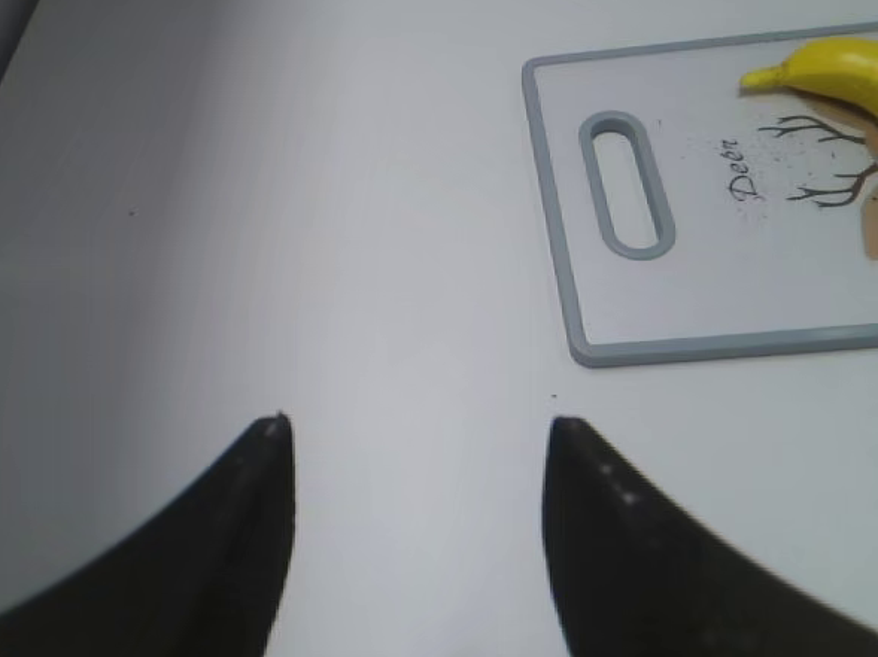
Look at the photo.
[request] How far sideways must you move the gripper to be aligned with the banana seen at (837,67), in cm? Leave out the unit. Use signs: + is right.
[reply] +24.6
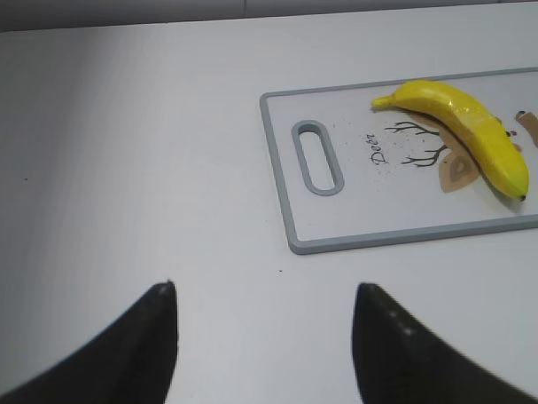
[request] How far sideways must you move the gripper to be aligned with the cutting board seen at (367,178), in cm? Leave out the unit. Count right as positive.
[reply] +10.8
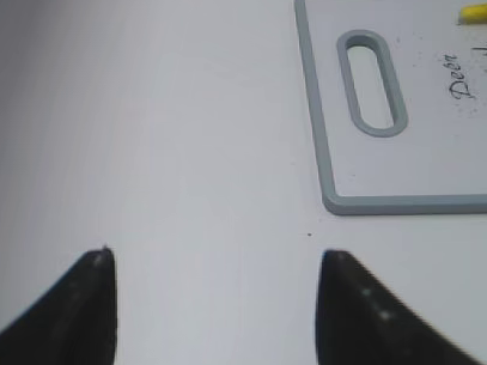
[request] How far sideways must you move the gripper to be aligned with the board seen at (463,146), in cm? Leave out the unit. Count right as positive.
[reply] +17.4
